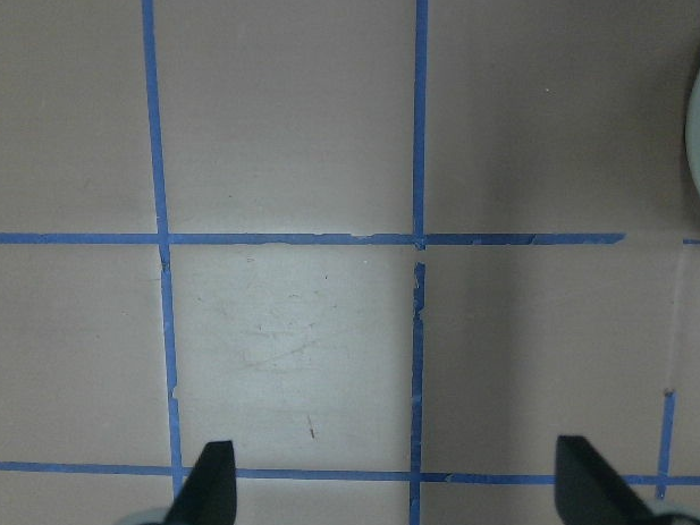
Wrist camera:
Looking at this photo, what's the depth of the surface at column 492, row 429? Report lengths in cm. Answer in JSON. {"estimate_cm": 50.9}
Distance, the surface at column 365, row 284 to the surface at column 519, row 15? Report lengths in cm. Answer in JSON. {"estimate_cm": 26.7}
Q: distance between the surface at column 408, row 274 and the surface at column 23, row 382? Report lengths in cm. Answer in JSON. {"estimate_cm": 39.6}
